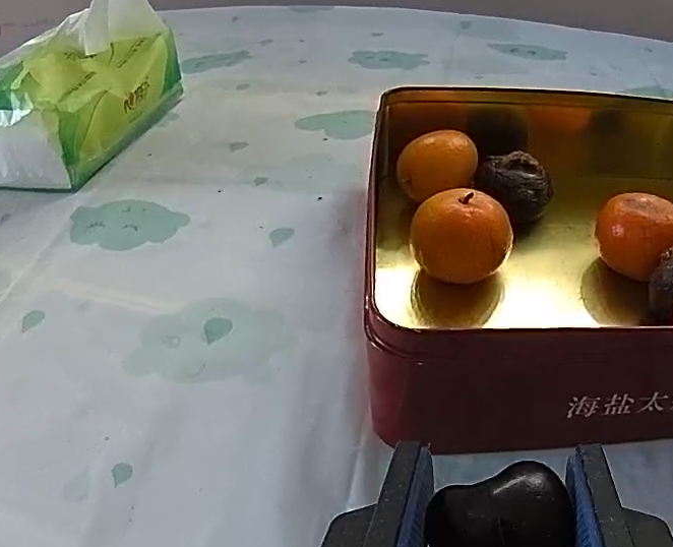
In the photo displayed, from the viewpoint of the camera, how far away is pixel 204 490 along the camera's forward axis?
0.186m

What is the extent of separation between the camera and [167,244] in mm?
294

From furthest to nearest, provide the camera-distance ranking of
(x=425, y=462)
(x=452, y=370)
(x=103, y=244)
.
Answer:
(x=103, y=244) → (x=452, y=370) → (x=425, y=462)

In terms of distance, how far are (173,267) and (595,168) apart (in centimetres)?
22.4

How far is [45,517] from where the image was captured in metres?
0.180

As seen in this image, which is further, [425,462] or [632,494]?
[632,494]

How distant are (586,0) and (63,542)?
711mm

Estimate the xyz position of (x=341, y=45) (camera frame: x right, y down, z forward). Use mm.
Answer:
(-3, -195, 516)

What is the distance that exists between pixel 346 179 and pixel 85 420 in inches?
7.24

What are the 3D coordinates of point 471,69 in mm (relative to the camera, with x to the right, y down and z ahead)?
(99, -160, 461)

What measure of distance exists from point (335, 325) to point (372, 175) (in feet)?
0.193

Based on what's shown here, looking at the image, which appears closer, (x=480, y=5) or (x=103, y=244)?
(x=103, y=244)

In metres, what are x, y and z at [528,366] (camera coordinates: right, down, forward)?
(0.051, 0.025, 0.162)

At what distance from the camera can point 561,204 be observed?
0.978ft

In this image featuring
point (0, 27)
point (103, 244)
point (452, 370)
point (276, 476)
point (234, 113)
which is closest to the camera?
point (452, 370)

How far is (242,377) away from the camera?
22.4 cm

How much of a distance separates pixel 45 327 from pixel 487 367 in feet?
0.631

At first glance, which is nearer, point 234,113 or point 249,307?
point 249,307

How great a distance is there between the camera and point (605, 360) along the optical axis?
16.0cm

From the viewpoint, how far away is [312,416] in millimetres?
207

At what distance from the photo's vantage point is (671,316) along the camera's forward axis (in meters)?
0.213

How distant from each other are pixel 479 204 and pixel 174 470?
0.150m

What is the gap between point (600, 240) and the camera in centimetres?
24.7
